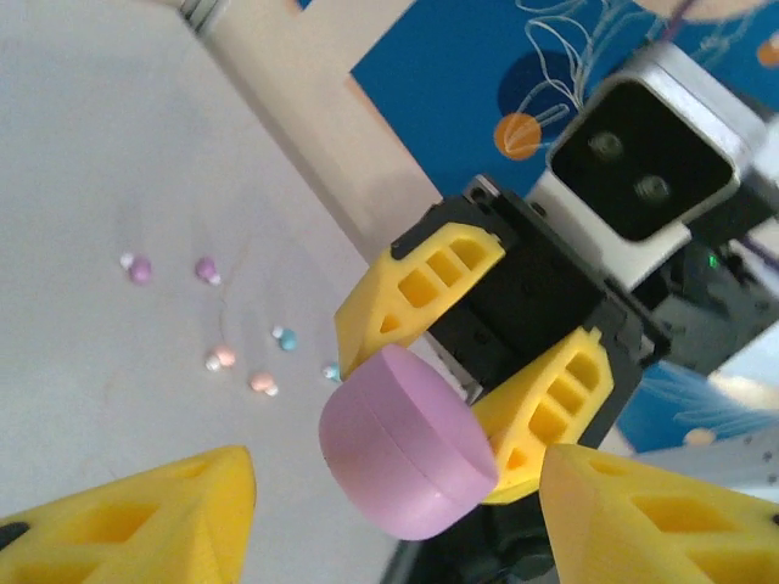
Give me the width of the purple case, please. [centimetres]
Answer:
Probably around 3.7 cm.
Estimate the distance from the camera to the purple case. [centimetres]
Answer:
Somewhere near 9.1 cm.
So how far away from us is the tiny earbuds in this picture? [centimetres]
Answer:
It's 42.8 cm away.
